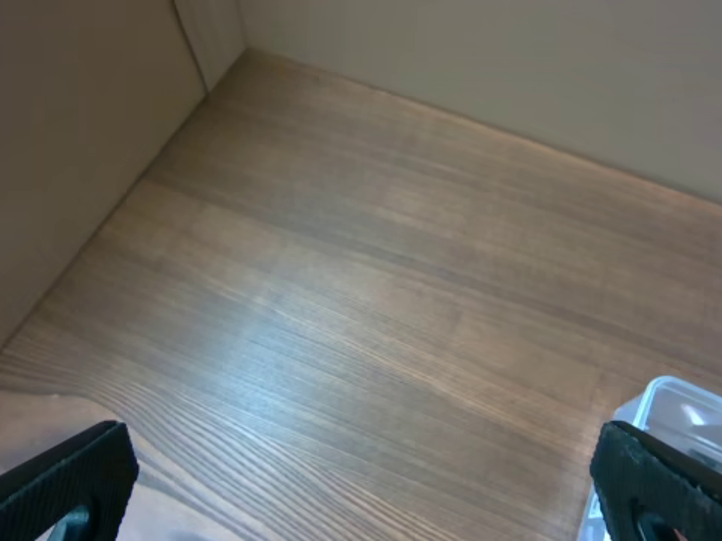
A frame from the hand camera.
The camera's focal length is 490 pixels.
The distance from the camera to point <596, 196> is 25.1 inches.
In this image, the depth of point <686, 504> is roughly 2.7 inches.
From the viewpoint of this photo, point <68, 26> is 20.0 inches away.
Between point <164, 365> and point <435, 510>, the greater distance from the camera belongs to point <164, 365>.
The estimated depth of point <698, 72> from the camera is 19.9 inches.
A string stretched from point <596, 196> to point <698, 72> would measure 7.0 inches.
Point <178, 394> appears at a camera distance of 21.4 inches.
